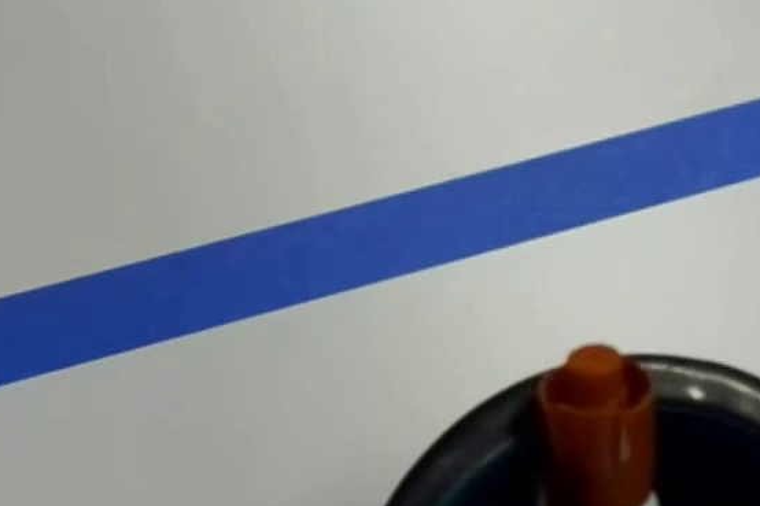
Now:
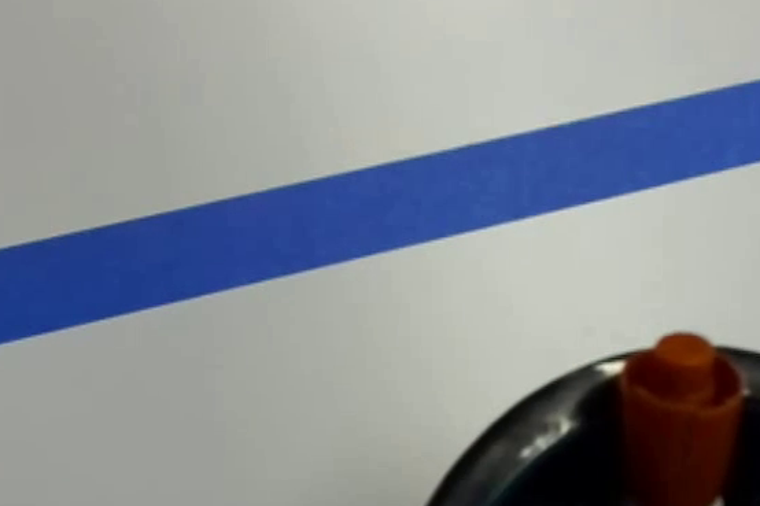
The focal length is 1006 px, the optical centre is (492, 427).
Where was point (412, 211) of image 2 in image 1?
[400, 244]
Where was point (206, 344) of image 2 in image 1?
[208, 375]
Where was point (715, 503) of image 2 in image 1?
[649, 500]
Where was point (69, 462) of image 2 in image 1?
[81, 489]
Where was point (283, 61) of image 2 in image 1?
[277, 109]
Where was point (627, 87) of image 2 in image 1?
[604, 118]
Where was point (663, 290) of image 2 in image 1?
[644, 311]
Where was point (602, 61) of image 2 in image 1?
[580, 95]
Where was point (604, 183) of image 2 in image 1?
[583, 210]
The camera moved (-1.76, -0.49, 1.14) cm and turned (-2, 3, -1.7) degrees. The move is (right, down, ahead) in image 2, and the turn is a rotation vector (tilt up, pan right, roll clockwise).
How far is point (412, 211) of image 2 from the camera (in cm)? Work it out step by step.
Match in image 1: (400, 244)
Lens distortion: small
Without the rotation = (400, 244) rotated by (2, -3, 1.7) degrees = (352, 203)
Disparity in x = 352 - 412 = -60 px
Pixels from centre = 352 - 492 = -140 px
Depth = (focal length × move right - pixels from centre × move ahead) / disparity = (1006 × (-1.76) - (-140) × 1.14) / (-60) = (-1770.56 - (-159.6)) / (-60) = -1610.96 / (-60) = 26.8 cm
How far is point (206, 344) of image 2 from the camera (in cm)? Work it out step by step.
Match in image 1: (208, 375)
Lens distortion: small
Without the rotation = (208, 375) rotated by (2, -3, 1.7) degrees = (152, 329)
Disparity in x = 152 - 206 = -54 px
Pixels from centre = 152 - 492 = -340 px
Depth = (focal length × move right - pixels from centre × move ahead) / disparity = (1006 × (-1.76) - (-340) × 1.14) / (-54) = (-1770.56 - (-387.6)) / (-54) = -1382.96 / (-54) = 25.6 cm
